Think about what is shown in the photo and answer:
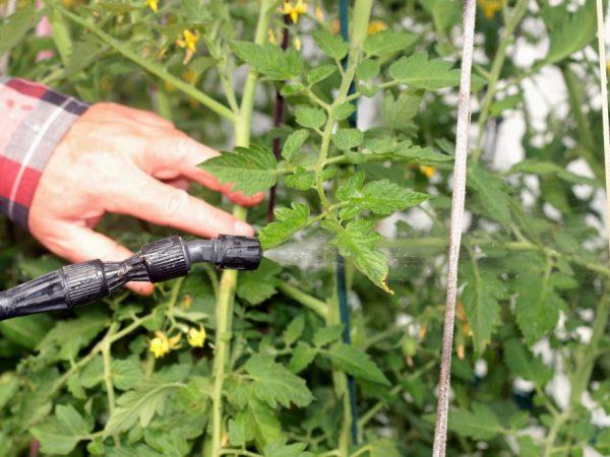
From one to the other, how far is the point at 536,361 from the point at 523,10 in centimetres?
38

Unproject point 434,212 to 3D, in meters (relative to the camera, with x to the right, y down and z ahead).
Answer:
(0.13, -0.02, 0.84)

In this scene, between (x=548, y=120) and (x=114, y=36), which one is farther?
(x=548, y=120)

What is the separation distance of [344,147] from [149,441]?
0.30 meters

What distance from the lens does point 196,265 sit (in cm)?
78

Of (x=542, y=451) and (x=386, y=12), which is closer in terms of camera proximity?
(x=542, y=451)

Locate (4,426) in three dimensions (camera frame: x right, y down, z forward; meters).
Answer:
(-0.30, 0.20, 0.81)

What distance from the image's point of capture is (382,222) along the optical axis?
109 centimetres

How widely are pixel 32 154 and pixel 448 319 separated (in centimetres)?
43

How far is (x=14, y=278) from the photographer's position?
1045 mm

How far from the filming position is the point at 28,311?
0.56 m

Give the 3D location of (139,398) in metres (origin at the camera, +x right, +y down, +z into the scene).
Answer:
(-0.14, 0.15, 0.71)

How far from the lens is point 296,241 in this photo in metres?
0.82

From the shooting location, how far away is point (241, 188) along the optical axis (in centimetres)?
62

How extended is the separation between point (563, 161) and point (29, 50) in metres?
0.72

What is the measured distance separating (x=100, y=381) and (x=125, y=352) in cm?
16

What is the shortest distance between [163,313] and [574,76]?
66cm

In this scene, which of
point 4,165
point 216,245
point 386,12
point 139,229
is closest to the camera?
point 216,245

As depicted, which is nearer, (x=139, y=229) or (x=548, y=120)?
(x=139, y=229)

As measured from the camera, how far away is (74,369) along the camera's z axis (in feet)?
2.53

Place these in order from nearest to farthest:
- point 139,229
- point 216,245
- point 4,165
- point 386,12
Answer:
point 216,245
point 4,165
point 139,229
point 386,12

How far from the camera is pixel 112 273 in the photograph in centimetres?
57

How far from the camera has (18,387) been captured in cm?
83
